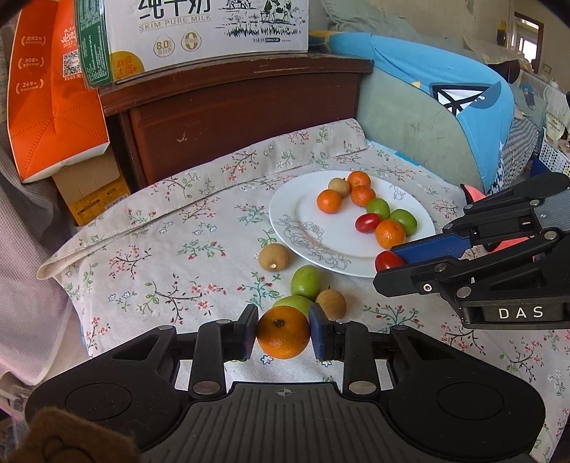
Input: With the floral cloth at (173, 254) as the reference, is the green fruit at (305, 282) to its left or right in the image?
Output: right
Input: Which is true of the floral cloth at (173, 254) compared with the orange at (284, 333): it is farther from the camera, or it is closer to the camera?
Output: farther
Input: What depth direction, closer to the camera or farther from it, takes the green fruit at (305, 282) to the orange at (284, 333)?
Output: closer
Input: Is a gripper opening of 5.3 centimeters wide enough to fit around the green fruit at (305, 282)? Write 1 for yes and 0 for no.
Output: 1
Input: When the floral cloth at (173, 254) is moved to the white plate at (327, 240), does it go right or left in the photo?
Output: right
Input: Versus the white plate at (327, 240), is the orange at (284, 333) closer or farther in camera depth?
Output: closer
